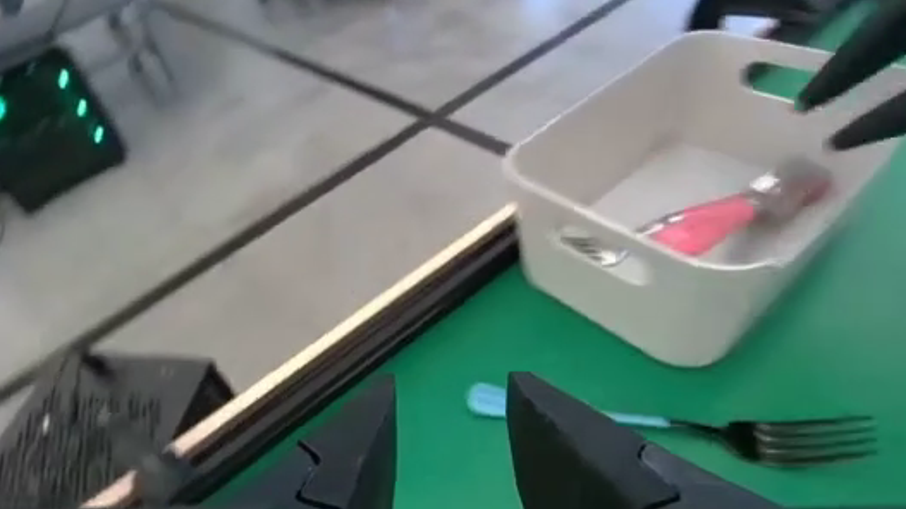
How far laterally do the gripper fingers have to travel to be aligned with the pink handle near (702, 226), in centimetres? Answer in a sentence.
It comes to 17 centimeters to the right.
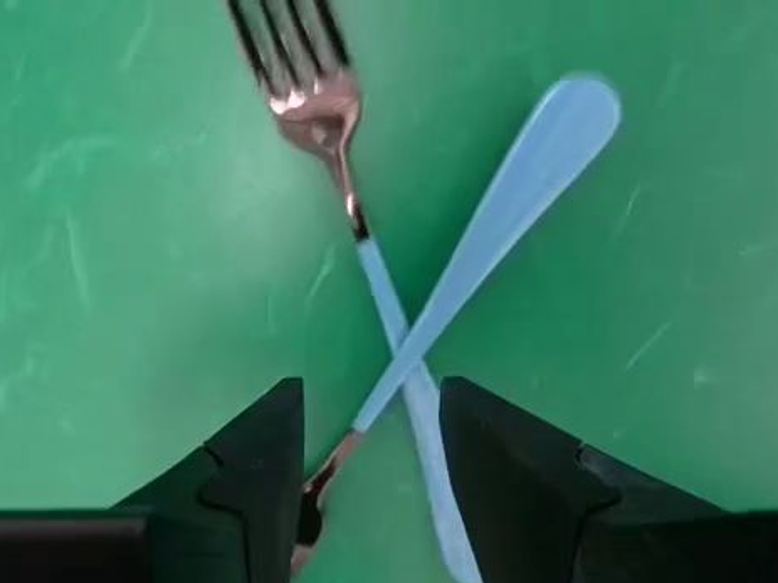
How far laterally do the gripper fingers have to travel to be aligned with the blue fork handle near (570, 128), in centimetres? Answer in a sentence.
It comes to 5 centimeters to the right.
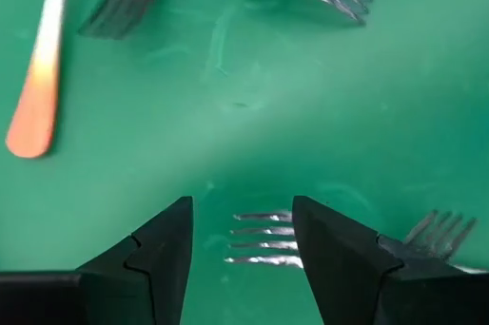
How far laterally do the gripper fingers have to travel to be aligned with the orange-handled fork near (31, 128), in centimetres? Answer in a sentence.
It comes to 11 centimeters to the left.
